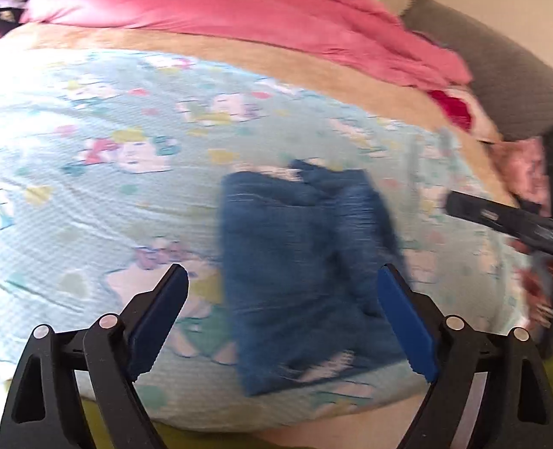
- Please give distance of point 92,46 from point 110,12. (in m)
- Best guess: 0.187m.
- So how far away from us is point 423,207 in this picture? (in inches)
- It's 14.3in away.
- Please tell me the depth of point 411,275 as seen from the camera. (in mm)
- About 261mm.
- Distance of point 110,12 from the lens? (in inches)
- That's 16.7in.
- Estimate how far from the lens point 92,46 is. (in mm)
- Depth: 373mm.
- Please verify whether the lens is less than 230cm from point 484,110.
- yes
